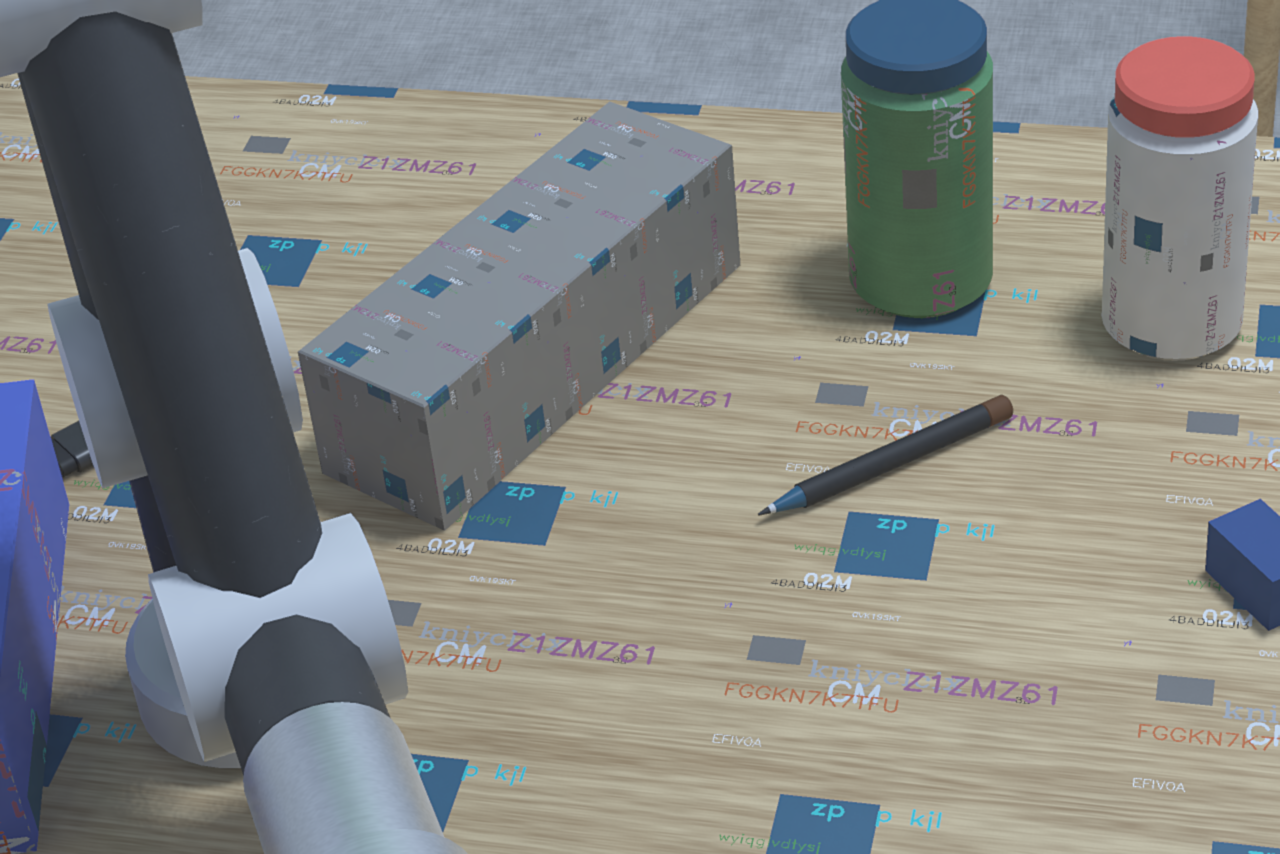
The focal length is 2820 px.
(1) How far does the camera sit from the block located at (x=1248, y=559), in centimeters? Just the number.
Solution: 108.4
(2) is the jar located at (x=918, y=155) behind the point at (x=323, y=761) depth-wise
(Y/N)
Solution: Y
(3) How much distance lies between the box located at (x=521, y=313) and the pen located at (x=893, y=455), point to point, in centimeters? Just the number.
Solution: 16.5
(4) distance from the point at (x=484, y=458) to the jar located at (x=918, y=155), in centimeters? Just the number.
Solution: 22.3
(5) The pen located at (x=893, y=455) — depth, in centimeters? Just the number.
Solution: 117.2
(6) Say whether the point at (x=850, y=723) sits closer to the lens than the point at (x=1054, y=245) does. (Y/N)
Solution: Y
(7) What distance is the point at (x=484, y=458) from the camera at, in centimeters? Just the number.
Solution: 117.7
